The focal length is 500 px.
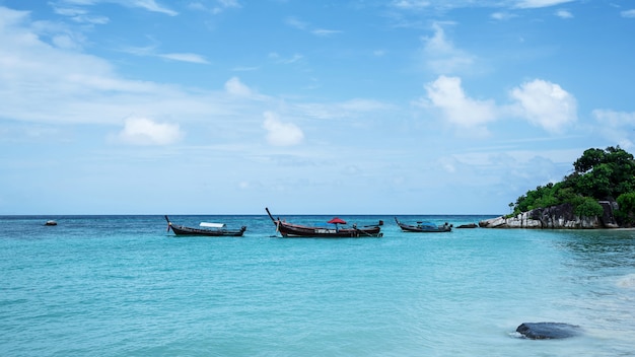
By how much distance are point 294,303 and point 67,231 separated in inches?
2287

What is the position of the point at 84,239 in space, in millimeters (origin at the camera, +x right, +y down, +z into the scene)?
(-22494, 5930, 48719)

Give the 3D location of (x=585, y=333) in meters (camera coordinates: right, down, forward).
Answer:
(6.37, 3.67, 11.97)

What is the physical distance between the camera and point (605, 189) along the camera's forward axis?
61.9 m

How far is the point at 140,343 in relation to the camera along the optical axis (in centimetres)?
1187

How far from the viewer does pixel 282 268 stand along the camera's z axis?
2598 cm

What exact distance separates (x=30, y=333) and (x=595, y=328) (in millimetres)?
14112

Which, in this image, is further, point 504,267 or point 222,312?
point 504,267

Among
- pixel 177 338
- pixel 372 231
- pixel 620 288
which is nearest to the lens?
pixel 177 338

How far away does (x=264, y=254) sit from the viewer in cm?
3453

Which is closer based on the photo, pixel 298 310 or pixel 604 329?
pixel 604 329

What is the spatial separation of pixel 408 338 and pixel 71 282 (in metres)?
15.0

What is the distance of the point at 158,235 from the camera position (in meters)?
58.2

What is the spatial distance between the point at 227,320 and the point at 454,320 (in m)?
6.23

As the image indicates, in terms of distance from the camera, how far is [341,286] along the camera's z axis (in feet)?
64.4

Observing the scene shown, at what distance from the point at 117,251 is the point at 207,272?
15.0 metres

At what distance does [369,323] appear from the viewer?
13539mm

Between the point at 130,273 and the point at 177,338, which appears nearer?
the point at 177,338

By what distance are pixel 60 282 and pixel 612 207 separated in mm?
61933

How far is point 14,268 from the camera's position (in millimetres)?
25156

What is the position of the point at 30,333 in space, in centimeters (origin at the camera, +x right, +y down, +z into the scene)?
(-721, 389, 1268)

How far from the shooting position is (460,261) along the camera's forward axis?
28.6 metres

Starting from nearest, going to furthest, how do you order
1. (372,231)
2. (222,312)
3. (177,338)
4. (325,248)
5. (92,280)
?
(177,338) < (222,312) < (92,280) < (325,248) < (372,231)
